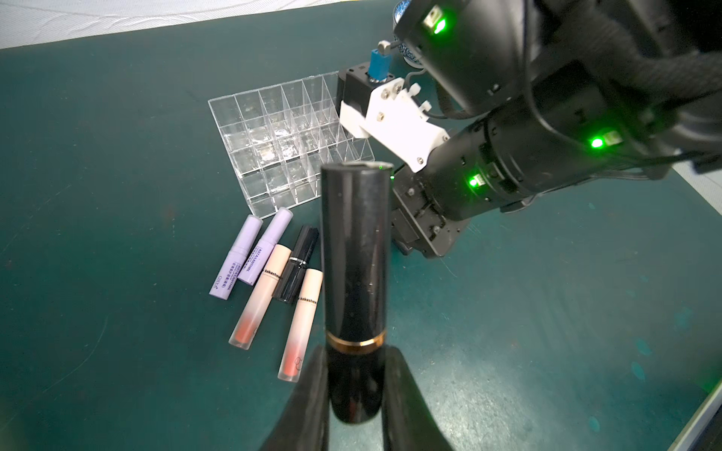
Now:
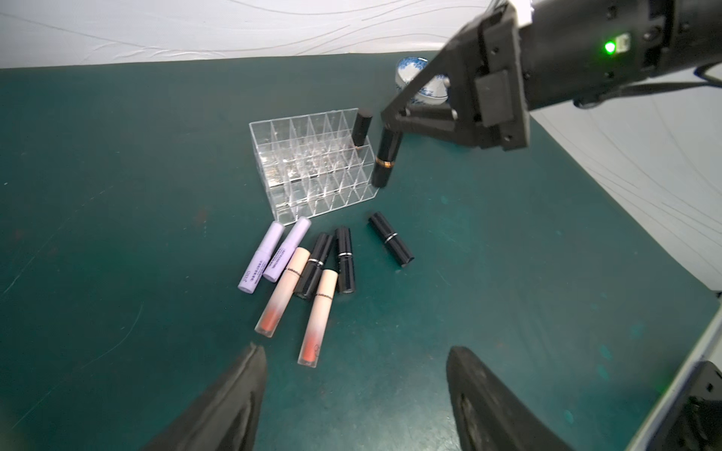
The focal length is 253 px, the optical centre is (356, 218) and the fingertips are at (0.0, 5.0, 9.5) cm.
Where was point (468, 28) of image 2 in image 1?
out of view
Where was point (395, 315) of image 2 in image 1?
[392, 315]
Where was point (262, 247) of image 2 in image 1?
[235, 246]
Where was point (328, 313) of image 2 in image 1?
[312, 320]
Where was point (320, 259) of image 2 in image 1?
[302, 257]
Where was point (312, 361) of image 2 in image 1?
[293, 376]
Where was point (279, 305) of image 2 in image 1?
[256, 314]
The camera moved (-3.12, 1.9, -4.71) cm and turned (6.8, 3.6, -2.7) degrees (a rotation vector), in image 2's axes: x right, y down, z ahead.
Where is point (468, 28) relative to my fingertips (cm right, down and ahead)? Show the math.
Match in image 1: out of view, so can't triangulate
Depth ≈ 14.5 cm
Right of the camera ≈ 6.4 cm
Down from the camera ≈ -10.2 cm
From the fingertips = (right, down, depth) − fingertips = (6.4, -10.2, 14.5) − (0.0, 5.0, 9.5) = (6.4, -15.2, 5.0) cm
Is that point where the fingertips would close? no
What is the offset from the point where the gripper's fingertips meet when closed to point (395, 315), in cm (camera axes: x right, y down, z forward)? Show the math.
Match in image 1: (392, 315)
Lens distortion: small
Corrected for the turn = (392, 315) rotated by (-6.8, -3.6, 2.7) degrees = (372, 352)
Disparity in y = 352 − 315 = 37 px
Pixels from centre = 352 − 218 = 134 px
Depth = (focal length × move down − pixels from centre × move ahead) ÷ disparity = (253 × 1.9 − 134 × (-4.71)) ÷ 37 = (480.7 − (-631.14)) ÷ 37 = 1111.84 ÷ 37 = 30.0 cm
Right of the camera ≈ 4.6 cm
Down from the camera ≈ 10.8 cm
From the fingertips = (right, down, depth) − fingertips = (4.6, 10.8, 30.0) − (0.0, 5.0, 9.5) = (4.6, 5.8, 20.5) cm
Is that point where the fingertips would close? no
